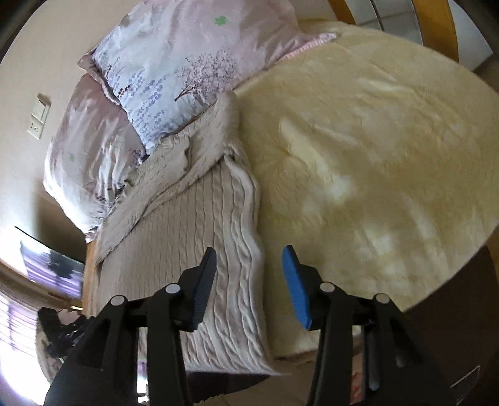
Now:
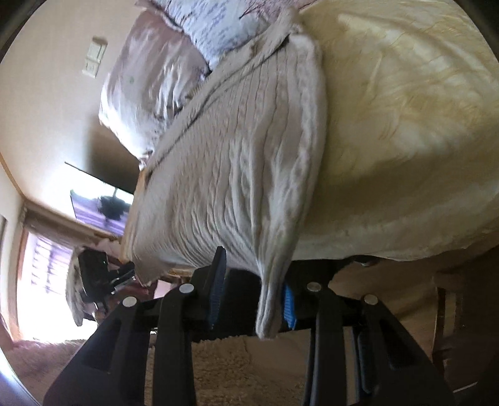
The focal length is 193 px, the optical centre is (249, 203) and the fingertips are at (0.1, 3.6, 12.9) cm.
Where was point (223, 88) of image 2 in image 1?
[160, 201]
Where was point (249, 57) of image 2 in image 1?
[184, 171]
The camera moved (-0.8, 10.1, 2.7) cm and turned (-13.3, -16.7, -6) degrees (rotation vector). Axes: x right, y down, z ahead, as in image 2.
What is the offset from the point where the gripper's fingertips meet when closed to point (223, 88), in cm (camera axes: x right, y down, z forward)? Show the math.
Match in image 1: (160, 201)
Lens distortion: too large to triangulate
Depth by eye ≈ 26.9 cm
Right of the camera ≈ -4.3 cm
Down from the camera ≈ -18.5 cm
From the fingertips = (right, down, depth) - fingertips = (-4.3, -18.5, 26.9) - (0.1, 3.6, 12.9) = (-4.4, -22.1, 14.0) cm
Would the fingertips close on that exact spot? no
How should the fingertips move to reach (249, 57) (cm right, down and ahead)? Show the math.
Match in image 1: (184, 171)
Lens distortion: too large to triangulate
Depth by eye ≈ 22.0 cm
Right of the camera ≈ 0.0 cm
Down from the camera ≈ -21.1 cm
From the fingertips = (right, down, depth) - fingertips = (0.0, -21.1, 22.0) - (0.1, 3.6, 12.9) = (-0.1, -24.7, 9.1) cm
Would the fingertips close on that exact spot? no
